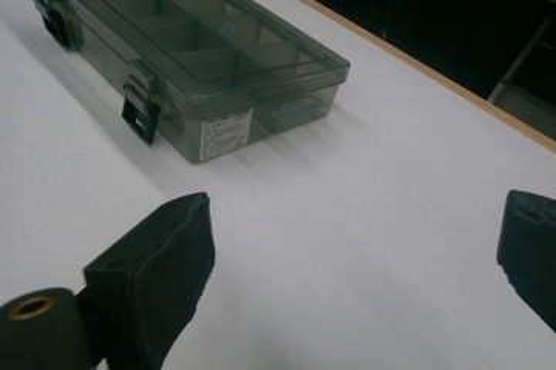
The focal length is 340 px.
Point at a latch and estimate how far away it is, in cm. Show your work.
Location: (142, 111)
Endpoints: (139, 135), (144, 65)
Apparent span = sqrt((144 - 139)^2 + (135 - 65)^2) = 70 px
Physical span ≈ 3.9 cm
Depth = focal length * physical span / apparent span = 340 * 3.9 / 70 = 18.9 cm
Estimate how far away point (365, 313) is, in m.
0.16
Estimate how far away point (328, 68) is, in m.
0.23
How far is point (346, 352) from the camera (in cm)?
14.3
